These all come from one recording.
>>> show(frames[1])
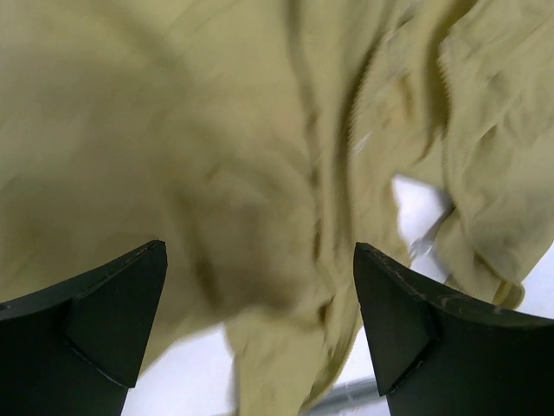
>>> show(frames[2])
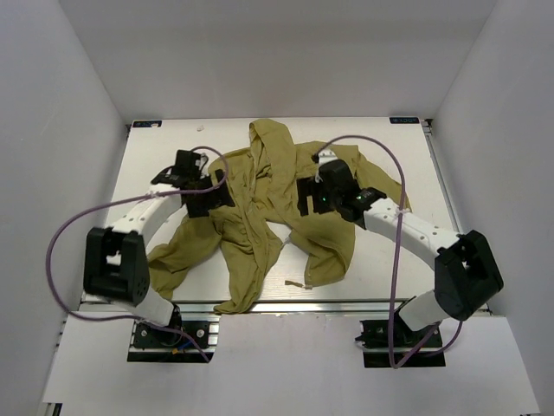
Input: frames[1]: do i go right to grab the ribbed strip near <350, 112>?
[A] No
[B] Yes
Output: [B]
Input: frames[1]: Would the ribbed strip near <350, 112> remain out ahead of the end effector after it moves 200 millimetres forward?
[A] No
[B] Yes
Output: [A]
